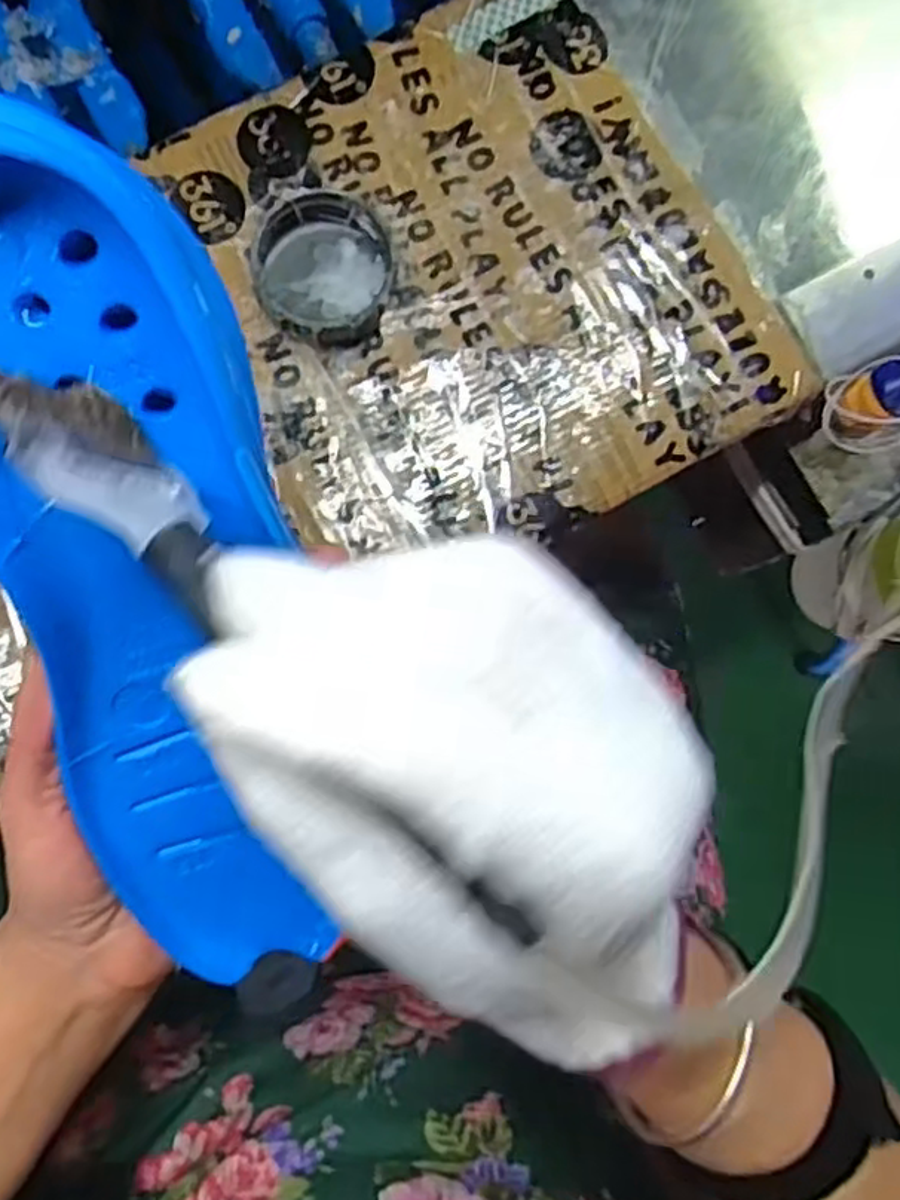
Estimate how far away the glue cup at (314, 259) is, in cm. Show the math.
Endpoints: (322, 190), (322, 347)
Physical size ≈ 6.9 cm
Apparent size = 347 − 190 = 157 px
Focal length ≈ 910 px
Depth = focal length × physical size ÷ apparent size = 910 × 6.9 ÷ 157 = 40.0 cm
